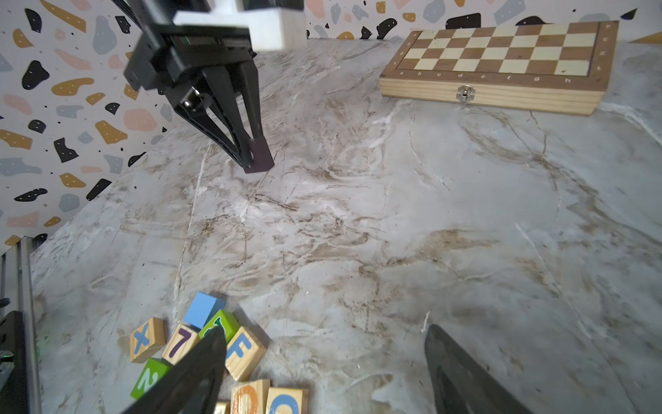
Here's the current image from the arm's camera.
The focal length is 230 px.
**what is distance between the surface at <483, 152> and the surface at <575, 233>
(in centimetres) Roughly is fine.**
11cm.

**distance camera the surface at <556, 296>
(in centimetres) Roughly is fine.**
17cm.

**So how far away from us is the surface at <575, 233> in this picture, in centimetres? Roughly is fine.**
19cm.

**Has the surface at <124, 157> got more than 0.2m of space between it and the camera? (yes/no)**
Yes.

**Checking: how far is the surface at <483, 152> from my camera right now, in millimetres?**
259mm.

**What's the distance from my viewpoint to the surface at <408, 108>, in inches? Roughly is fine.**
13in.

